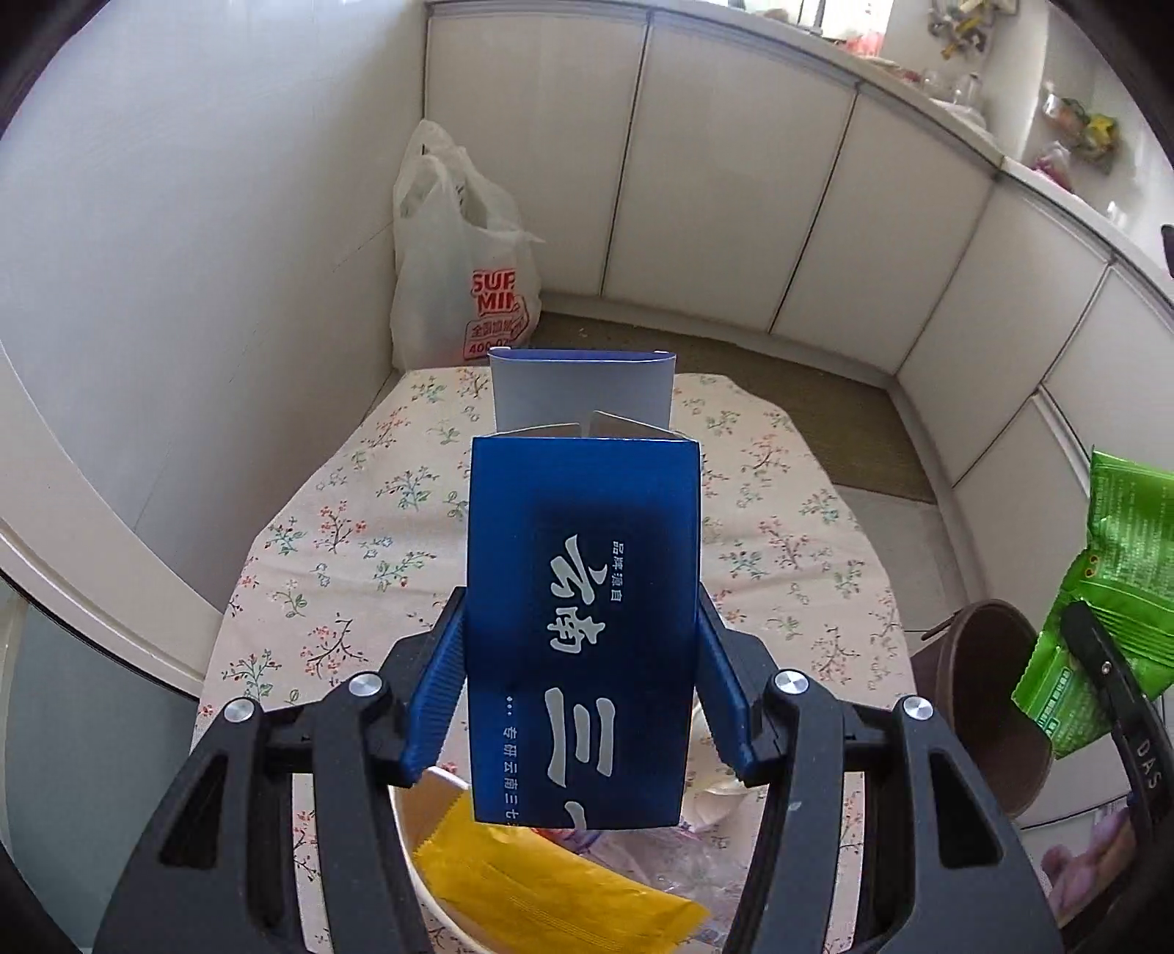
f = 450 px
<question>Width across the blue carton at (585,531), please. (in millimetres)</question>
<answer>Looks like 55 millimetres.</answer>
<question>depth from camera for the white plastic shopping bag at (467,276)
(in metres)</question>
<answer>Looks like 0.699 metres.</answer>
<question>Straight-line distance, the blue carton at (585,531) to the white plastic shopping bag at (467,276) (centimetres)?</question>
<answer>72.7 centimetres or so.</answer>
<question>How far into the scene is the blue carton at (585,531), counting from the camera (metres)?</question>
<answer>Close to 0.103 metres.</answer>
